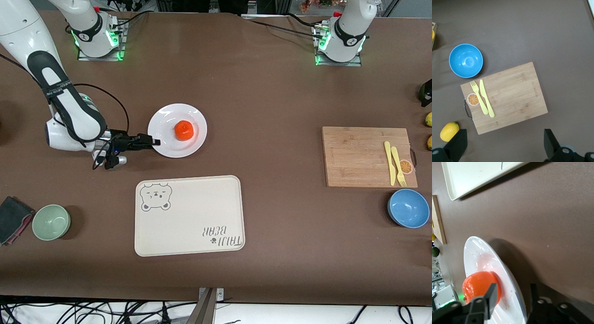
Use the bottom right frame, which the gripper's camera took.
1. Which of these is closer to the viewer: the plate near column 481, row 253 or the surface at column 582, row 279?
The surface at column 582, row 279.
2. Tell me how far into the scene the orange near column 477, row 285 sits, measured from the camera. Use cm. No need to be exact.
About 22 centimetres.
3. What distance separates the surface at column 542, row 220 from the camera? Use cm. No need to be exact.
About 13 centimetres.
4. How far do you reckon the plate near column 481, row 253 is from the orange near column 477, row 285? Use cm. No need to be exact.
About 6 centimetres.
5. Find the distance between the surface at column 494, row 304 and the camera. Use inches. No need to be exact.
About 6 inches.
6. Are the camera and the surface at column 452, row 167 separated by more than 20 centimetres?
Yes.
